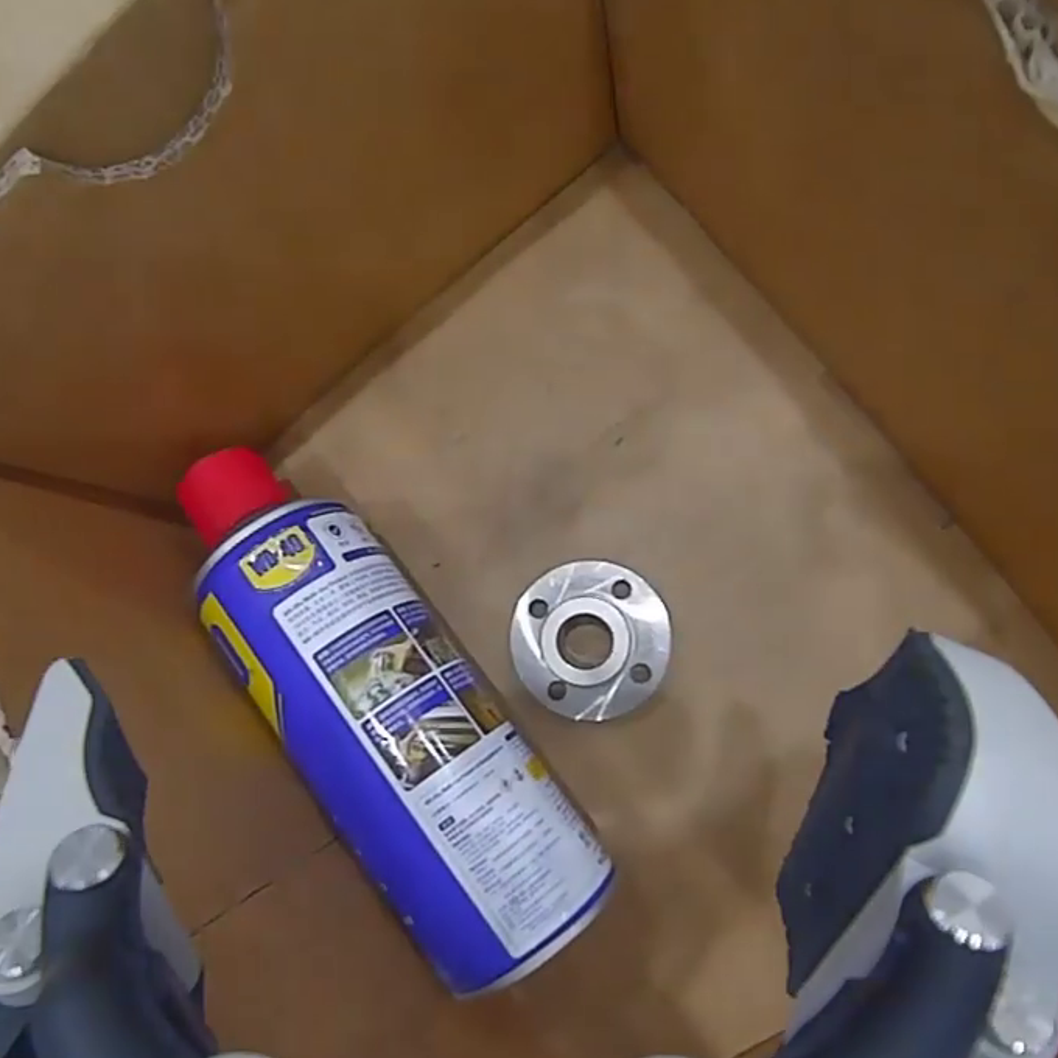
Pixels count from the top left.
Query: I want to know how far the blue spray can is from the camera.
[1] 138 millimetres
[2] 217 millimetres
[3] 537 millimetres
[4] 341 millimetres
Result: [2] 217 millimetres
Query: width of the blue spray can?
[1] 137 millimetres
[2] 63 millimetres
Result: [2] 63 millimetres
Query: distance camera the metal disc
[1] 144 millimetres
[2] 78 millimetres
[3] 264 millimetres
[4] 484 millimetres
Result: [3] 264 millimetres
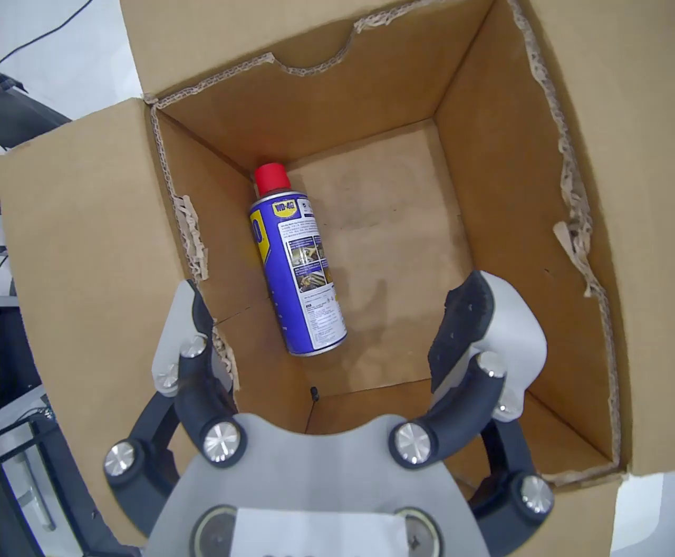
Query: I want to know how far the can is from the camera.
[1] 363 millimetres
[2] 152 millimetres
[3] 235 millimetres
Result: [3] 235 millimetres
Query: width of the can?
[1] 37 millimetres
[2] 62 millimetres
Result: [2] 62 millimetres
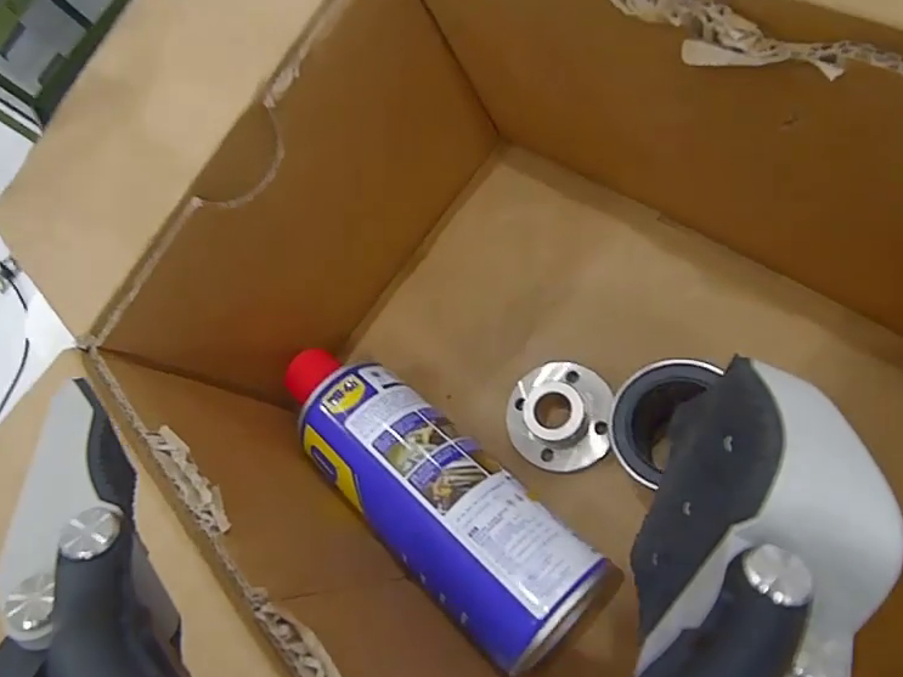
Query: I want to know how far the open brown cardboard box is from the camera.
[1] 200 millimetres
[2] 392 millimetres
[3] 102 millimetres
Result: [1] 200 millimetres
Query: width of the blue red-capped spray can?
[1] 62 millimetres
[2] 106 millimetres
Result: [1] 62 millimetres
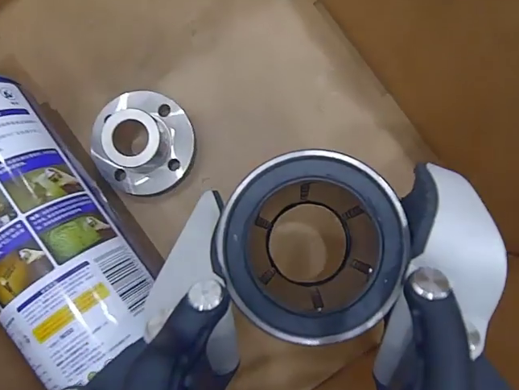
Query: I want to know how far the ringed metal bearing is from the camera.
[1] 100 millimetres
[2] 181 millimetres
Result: [1] 100 millimetres
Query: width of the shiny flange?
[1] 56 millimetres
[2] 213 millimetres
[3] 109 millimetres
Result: [1] 56 millimetres
